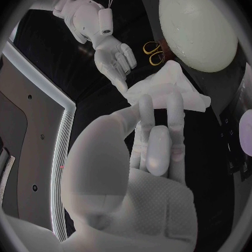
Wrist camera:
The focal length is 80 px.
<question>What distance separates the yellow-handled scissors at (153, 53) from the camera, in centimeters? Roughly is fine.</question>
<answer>27 cm or so.</answer>
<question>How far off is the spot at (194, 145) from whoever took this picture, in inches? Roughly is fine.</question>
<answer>Roughly 16 in.</answer>
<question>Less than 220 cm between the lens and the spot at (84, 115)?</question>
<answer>yes</answer>
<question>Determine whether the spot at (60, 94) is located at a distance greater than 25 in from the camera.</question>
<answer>yes</answer>
